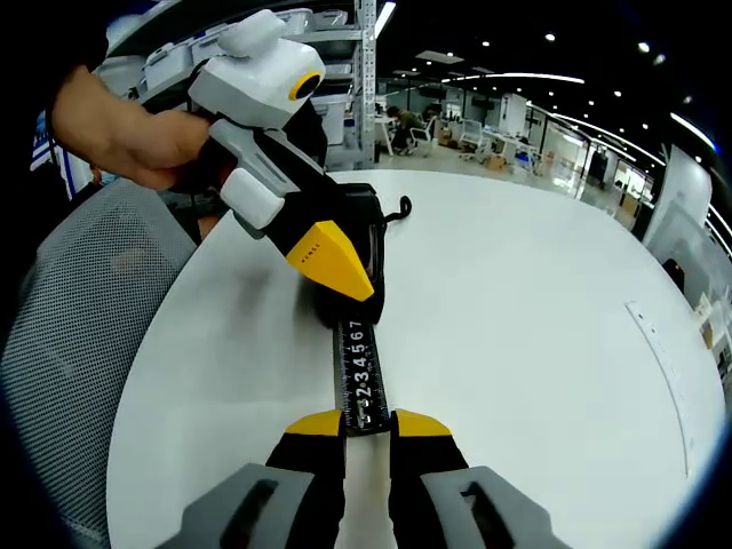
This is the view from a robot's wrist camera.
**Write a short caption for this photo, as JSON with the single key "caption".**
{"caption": "Two yellow-tipped grippers work with a tape measure on a table"}

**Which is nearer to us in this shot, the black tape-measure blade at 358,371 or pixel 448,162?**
the black tape-measure blade at 358,371

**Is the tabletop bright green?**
No, the tabletop is white.

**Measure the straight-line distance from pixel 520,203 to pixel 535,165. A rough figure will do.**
483 centimetres

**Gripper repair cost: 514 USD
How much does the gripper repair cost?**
The gripper repair costs 514 USD.

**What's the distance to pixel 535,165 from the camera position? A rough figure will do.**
345 centimetres

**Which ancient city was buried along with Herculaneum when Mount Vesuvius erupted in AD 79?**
Pompeii was buried along with Herculaneum in that eruption.

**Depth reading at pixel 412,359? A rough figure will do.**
16 centimetres

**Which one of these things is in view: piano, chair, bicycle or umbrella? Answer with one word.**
Chair

